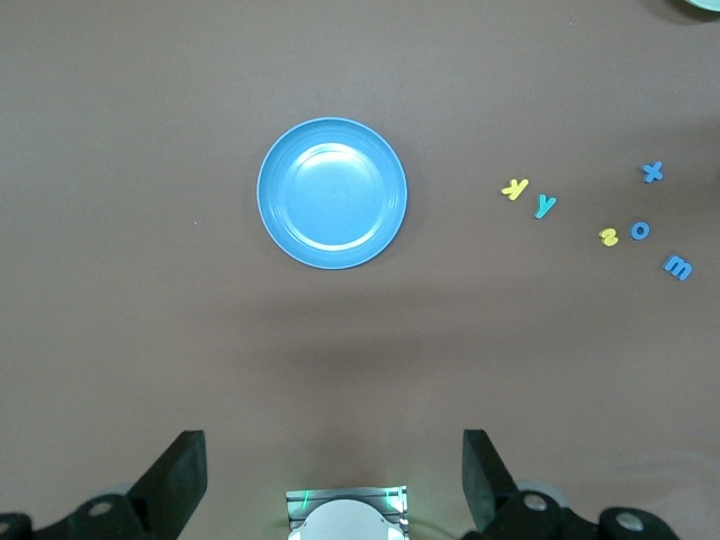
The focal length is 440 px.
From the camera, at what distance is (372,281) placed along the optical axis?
2.047 feet

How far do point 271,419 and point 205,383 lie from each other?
0.376 ft

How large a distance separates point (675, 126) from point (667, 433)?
464mm

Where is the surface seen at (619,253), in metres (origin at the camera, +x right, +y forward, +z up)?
(0.365, 0.617, 0.030)

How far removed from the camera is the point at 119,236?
608 millimetres

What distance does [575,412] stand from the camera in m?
0.670

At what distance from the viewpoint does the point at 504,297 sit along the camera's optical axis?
630mm

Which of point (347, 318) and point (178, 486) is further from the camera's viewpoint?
point (347, 318)

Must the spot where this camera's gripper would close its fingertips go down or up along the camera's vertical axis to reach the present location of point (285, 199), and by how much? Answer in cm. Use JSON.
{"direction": "up", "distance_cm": 16.4}

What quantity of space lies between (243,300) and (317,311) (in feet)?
0.354

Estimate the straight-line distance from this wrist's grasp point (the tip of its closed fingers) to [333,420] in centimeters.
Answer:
53.2

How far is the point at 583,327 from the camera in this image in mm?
641

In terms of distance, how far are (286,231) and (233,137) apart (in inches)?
5.59

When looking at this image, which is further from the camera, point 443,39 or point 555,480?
point 555,480

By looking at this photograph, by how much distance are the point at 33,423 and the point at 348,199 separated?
1.958 ft

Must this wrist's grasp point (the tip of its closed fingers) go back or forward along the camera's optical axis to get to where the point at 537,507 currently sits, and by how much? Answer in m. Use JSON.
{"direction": "back", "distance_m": 0.063}

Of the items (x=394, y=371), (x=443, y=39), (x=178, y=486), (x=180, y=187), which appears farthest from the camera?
(x=394, y=371)

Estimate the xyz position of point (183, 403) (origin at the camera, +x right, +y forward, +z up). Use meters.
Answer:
(-0.274, 0.662, -0.196)

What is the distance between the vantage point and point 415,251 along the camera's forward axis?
61.5 centimetres

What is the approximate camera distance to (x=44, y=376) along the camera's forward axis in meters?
0.652

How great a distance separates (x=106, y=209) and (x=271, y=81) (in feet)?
0.947

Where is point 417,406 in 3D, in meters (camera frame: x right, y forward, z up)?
(0.083, 0.666, -0.201)

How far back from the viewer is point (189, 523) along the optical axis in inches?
27.93

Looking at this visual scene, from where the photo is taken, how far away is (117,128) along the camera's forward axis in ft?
1.893

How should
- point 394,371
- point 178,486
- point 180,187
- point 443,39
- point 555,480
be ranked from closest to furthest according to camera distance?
point 178,486
point 443,39
point 180,187
point 394,371
point 555,480

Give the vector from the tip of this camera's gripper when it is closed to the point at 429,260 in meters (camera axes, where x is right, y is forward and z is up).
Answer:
(0.103, 0.453, 0.083)

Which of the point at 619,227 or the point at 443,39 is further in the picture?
the point at 619,227
